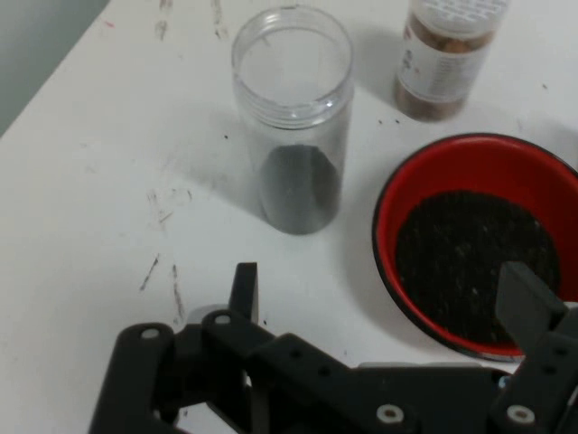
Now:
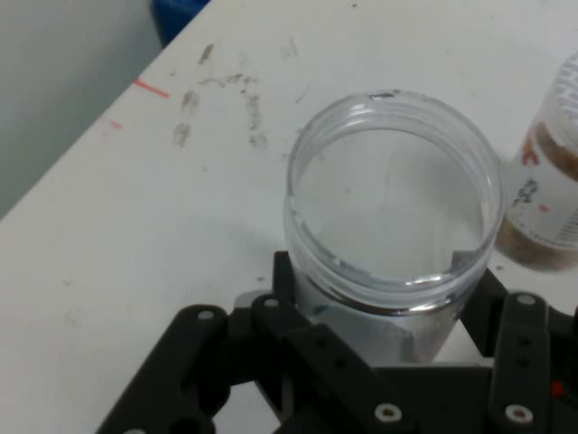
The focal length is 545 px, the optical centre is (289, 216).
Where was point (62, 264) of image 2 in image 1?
[80, 131]
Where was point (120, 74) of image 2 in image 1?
out of view
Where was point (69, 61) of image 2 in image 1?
out of view
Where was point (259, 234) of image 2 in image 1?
[225, 105]
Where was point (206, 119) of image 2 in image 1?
[179, 17]
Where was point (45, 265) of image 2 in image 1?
[68, 132]
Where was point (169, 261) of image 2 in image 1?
[159, 127]
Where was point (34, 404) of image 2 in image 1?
[73, 224]
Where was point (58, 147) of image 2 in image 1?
[57, 49]
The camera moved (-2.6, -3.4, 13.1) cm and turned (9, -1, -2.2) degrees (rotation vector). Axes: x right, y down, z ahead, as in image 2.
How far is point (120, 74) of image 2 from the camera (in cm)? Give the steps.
In image 1: out of view, so can't triangulate
Depth: about 59.8 cm
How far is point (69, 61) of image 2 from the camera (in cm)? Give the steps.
In image 1: out of view, so can't triangulate
Depth: about 53.1 cm
